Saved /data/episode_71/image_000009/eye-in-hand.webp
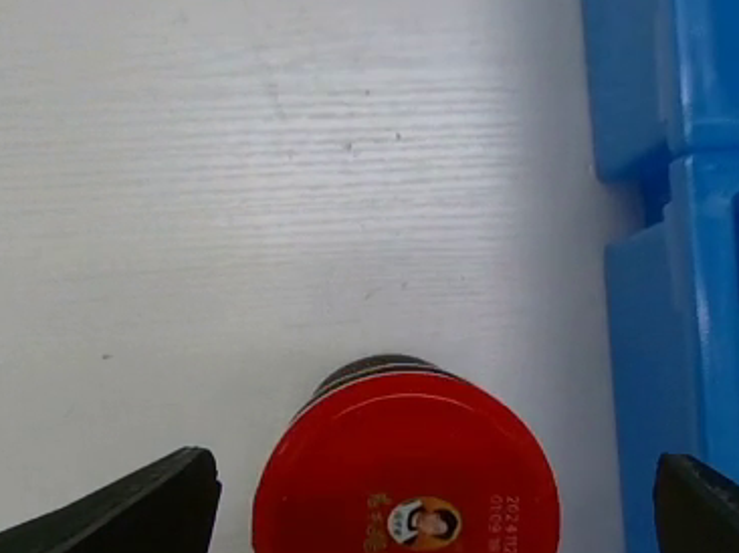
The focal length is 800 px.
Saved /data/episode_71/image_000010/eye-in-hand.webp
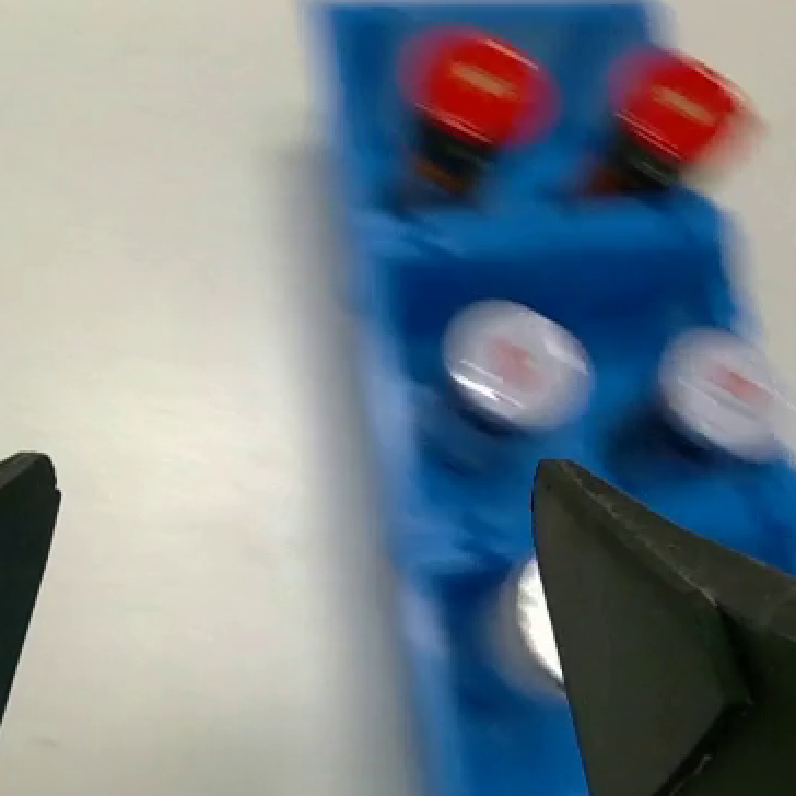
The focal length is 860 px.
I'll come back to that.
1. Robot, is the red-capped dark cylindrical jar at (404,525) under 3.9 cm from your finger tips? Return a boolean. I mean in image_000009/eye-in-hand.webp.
True
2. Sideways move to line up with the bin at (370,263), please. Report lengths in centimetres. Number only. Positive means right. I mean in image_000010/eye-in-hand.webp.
2.8
